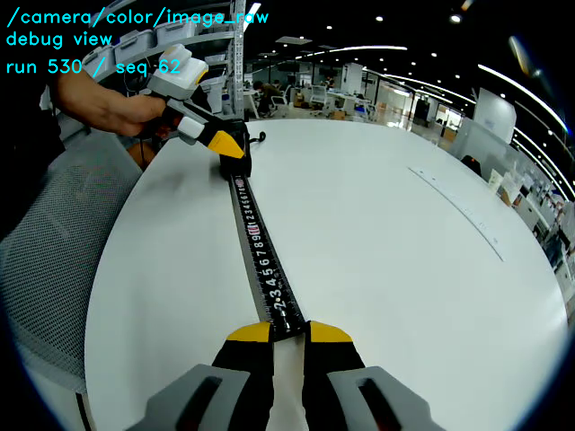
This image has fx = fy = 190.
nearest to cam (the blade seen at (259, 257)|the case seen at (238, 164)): The blade.
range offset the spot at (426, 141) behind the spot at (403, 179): 35.2 centimetres.
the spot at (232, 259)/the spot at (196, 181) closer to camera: The spot at (232, 259).
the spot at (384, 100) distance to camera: 401.9 centimetres.
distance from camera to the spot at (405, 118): 395.9 centimetres.
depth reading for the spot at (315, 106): 412.3 centimetres.
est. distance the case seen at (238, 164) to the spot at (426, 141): 89.2 centimetres.
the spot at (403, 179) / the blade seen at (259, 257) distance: 31.4 centimetres.
